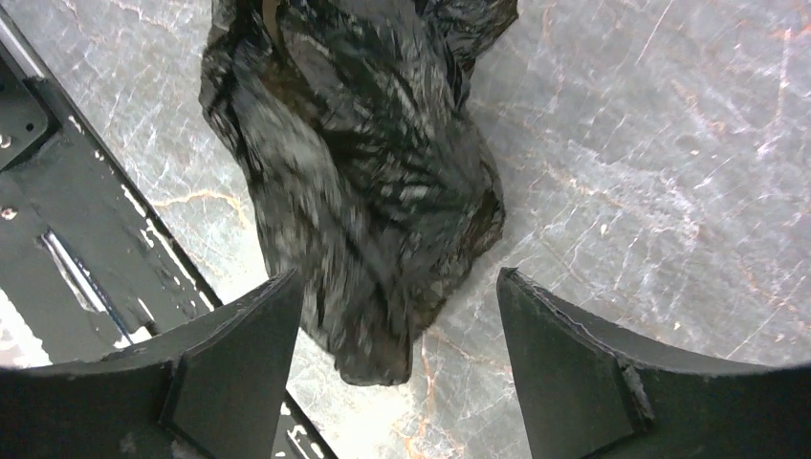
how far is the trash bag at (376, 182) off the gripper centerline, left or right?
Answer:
1.1 centimetres left.
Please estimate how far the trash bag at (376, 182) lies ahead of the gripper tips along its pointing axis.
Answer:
Around 5.3 centimetres.
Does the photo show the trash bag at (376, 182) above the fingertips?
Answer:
Yes.
